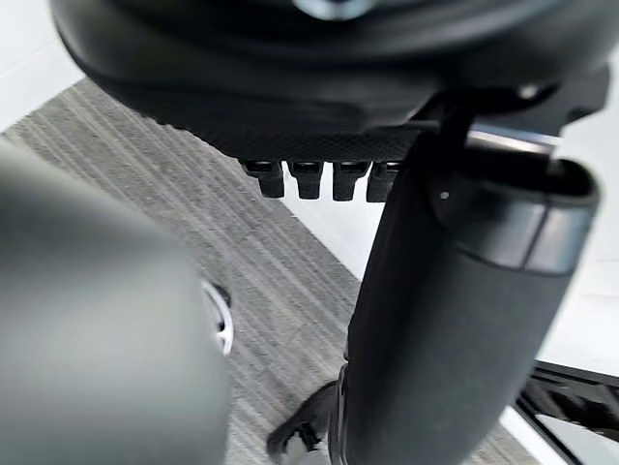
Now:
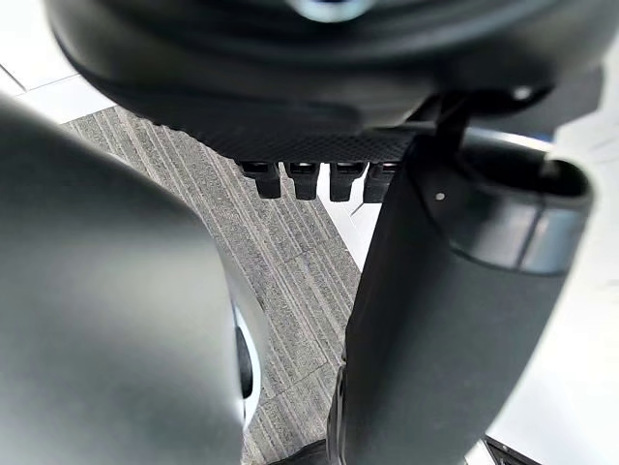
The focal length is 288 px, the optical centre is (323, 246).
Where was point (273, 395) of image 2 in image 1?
[263, 367]
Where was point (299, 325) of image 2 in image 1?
[269, 299]
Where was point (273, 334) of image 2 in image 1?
[246, 315]
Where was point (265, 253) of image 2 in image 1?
[215, 241]
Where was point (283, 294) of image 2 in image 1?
[245, 274]
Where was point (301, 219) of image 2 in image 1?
[241, 198]
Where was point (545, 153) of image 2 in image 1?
on the gripper
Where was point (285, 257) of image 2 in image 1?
[236, 239]
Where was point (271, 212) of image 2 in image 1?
[208, 199]
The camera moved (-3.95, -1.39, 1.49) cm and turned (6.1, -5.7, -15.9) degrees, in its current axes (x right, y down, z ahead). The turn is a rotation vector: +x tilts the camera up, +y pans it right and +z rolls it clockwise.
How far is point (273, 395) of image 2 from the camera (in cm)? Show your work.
Match in image 1: (263, 367)
Lens distortion: small
With the camera's turn undone = (263, 367) rotated by (-6.1, 5.7, 15.9) degrees = (254, 383)
Shift in x = 254 - 273 = -19 px
Pixels from centre = 254 - 323 = -69 px
Depth = (focal length * move right - pixels from centre * move ahead) / shift = (288 * (-3.95) - (-69) * 1.49) / (-19) = (-1137.6 - (-102.81)) / (-19) = -1034.79 / (-19) = 54.5 cm
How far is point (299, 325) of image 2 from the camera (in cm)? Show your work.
Match in image 1: (269, 299)
Lens distortion: small
With the camera's turn undone = (269, 299) rotated by (-6.1, 5.7, 15.9) degrees = (280, 317)
Shift in x = 280 - 299 = -19 px
Pixels from centre = 280 - 323 = -43 px
Depth = (focal length * move right - pixels from centre * move ahead) / shift = (288 * (-3.95) - (-43) * 1.49) / (-19) = (-1137.6 - (-64.07)) / (-19) = -1073.53 / (-19) = 56.5 cm
